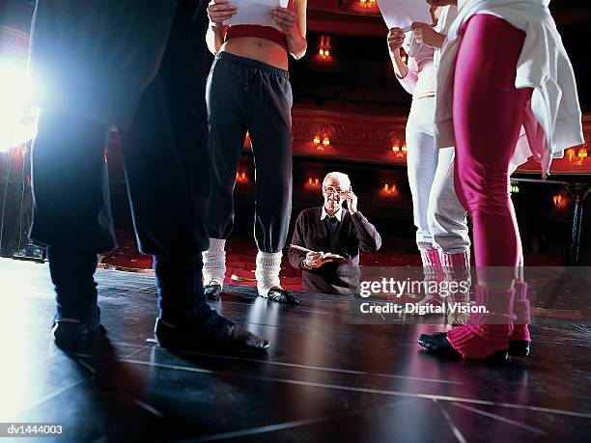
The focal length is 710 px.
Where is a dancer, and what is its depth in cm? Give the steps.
Position in the image: (432, 159)
Endpoints: (417, 23), (452, 321)
Size in the image = √((452 − 417)² + (321 − 23)²) = 300 px
Physical size ≈ 108.5 cm
Depth = focal length × physical size ÷ size in the image = 710 × 108.5 ÷ 300 = 256.8 cm
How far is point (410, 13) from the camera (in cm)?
241.9
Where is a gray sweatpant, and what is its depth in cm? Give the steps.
Position in the image: (269, 141)
Endpoints: (244, 58), (262, 251)
Size in the image = √((262 − 244)² + (251 − 58)²) = 194 px
Physical size ≈ 72.6 cm
Depth = focal length × physical size ÷ size in the image = 710 × 72.6 ÷ 194 = 265.7 cm
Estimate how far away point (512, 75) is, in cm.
191.6
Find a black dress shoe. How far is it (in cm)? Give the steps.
Position in the image: (208, 338)
Endpoints: (154, 334), (268, 343)
Size in the image = √((268 − 154)² + (343 − 334)²) = 114 px
Physical size ≈ 29.8 cm
Depth = focal length × physical size ÷ size in the image = 710 × 29.8 ÷ 114 = 185.6 cm
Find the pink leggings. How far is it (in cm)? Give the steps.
Position in the image: (488, 134)
Endpoints: (486, 14), (492, 265)
Size in the image = √((492 − 486)² + (265 − 14)²) = 251 px
Physical size ≈ 68.1 cm
Depth = focal length × physical size ÷ size in the image = 710 × 68.1 ÷ 251 = 192.6 cm
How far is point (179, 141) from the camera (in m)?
1.82
